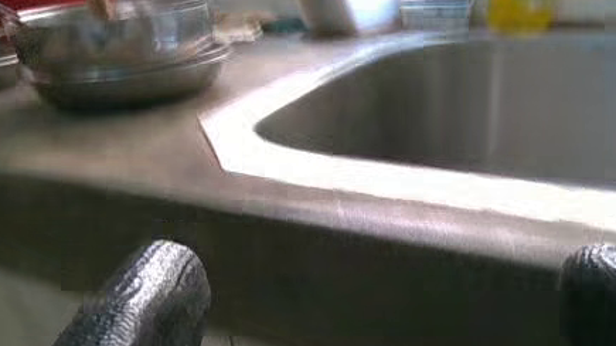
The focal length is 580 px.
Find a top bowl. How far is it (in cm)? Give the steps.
Pixel: (60, 38)
Edges: (15, 47), (212, 22)
Size in the image = sqrt((212 - 15)**2 + (47 - 22)**2) = 199 px
Physical size ~ 13.7 cm
Depth = focal length * physical size / size in the image = 580 * 13.7 / 199 = 39.9 cm
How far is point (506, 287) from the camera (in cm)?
20.0
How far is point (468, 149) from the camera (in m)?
0.661
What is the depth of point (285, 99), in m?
0.426
